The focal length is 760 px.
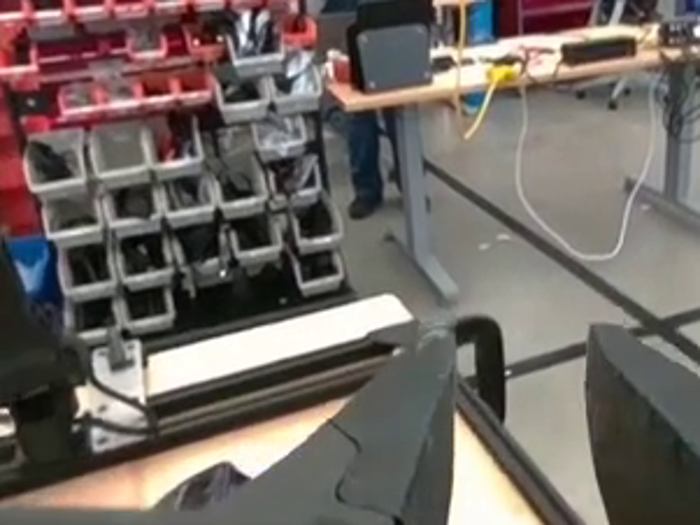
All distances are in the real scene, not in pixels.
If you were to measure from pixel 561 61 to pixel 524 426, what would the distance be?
1.291m

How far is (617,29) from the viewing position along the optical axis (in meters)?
2.909

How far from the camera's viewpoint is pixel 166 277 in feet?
7.885

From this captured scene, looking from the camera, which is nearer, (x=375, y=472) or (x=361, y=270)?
(x=375, y=472)

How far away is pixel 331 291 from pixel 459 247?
0.817m

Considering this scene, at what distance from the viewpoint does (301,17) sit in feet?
7.597

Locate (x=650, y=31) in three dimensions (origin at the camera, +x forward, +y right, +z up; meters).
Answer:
(2.801, 1.182, 0.911)

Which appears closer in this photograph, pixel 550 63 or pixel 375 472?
pixel 375 472

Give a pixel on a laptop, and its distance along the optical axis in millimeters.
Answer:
[389,42], 2353 millimeters

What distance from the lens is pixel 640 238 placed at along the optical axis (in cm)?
301.8

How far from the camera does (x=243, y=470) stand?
702 mm

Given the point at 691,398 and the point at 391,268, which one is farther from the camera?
the point at 391,268

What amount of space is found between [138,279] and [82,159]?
393 millimetres

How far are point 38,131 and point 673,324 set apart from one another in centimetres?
206.3

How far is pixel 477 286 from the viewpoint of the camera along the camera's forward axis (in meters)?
2.828

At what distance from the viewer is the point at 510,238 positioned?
3.190 m

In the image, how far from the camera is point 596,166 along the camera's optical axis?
3.848 metres

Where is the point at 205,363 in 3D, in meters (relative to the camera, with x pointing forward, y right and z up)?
(0.869, -0.157, -0.112)
